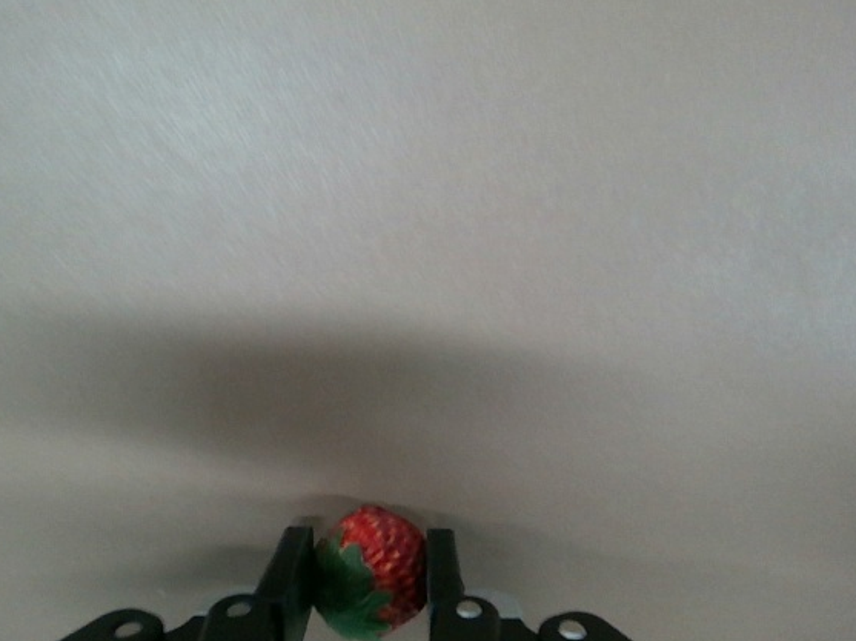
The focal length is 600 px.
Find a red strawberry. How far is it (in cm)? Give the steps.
Position in the image: (374, 554)
Opposite edges: (369, 640), (373, 506)
Span in the image = √((373 - 369)² + (640 - 506)²) = 134 px
Physical span ≈ 3.1 cm
Distance = focal length · physical span / span in the image = 600 · 3.1 / 134 = 13.9 cm
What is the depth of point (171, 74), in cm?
13.6
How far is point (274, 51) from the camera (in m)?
0.139
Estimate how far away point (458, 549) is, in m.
0.176
